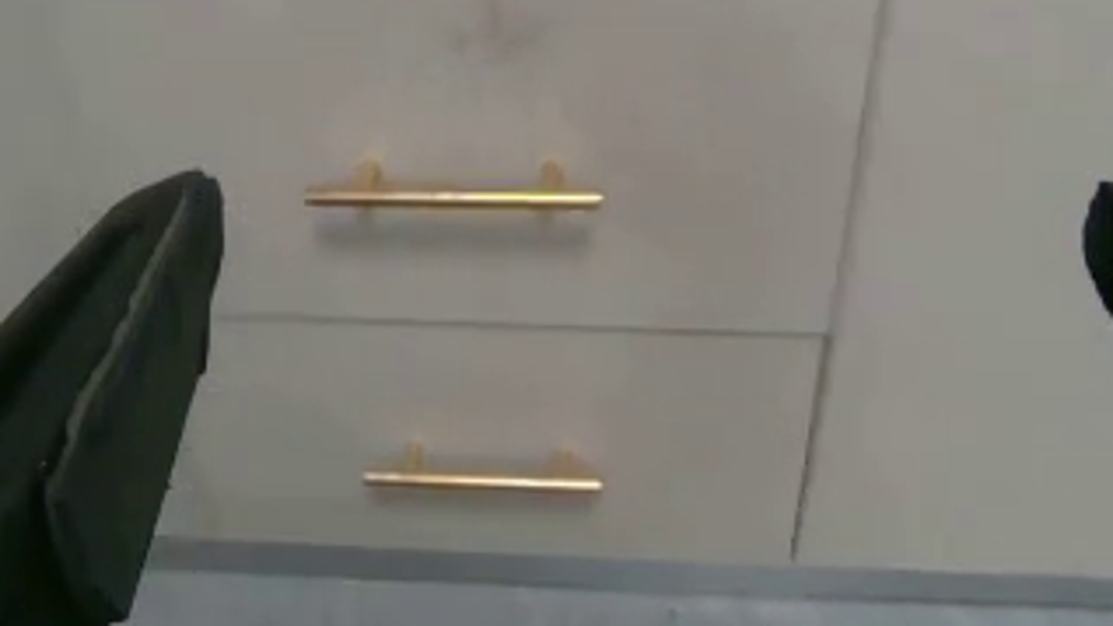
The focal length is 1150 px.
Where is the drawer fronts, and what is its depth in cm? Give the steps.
Location: (463, 103)
Opposite edges: (98, 134), (847, 154)
Apparent size = √((847 − 98)² + (154 − 134)²) = 749 px
Real size ≈ 34.8 cm
Depth = focal length × real size ÷ apparent size = 1150 × 34.8 ÷ 749 = 53.4 cm
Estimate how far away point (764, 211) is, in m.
0.535
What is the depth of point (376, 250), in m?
0.568
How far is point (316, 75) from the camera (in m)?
0.510
